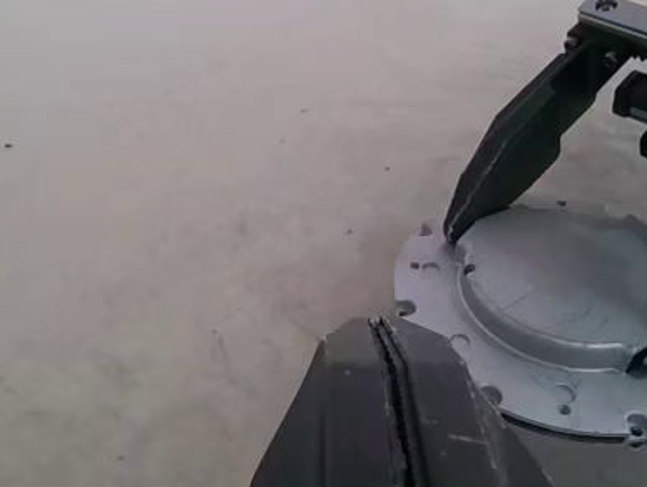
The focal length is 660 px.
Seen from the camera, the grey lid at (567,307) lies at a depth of 170 millimetres.
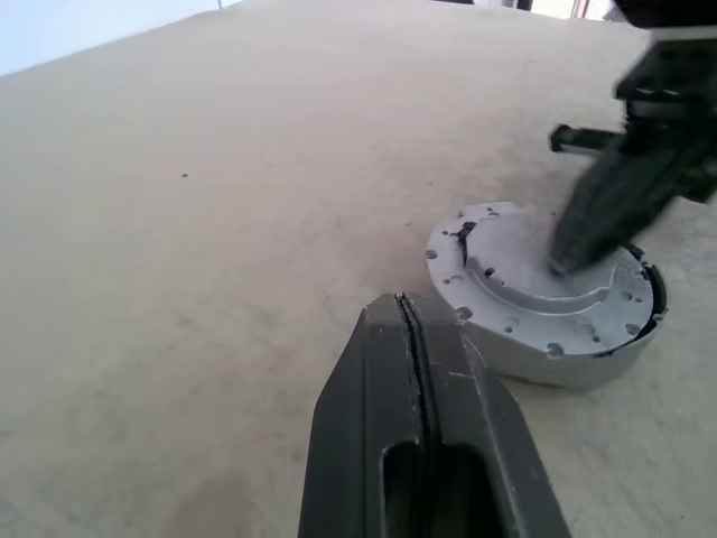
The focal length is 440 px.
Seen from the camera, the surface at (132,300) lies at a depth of 217 millimetres.
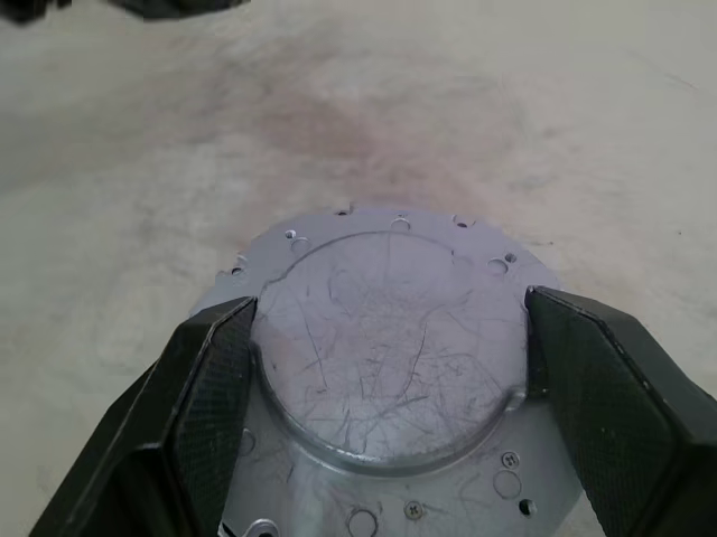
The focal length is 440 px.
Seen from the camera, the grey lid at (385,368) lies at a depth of 92 millimetres.
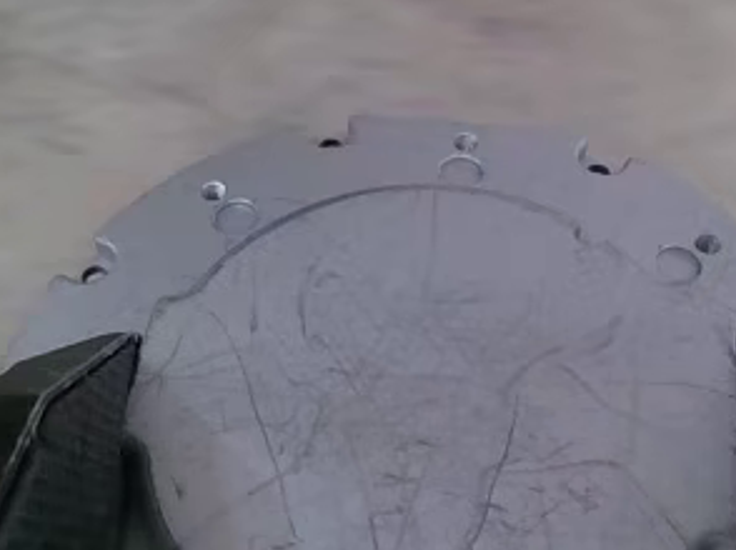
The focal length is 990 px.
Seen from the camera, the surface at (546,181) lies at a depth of 117 millimetres.
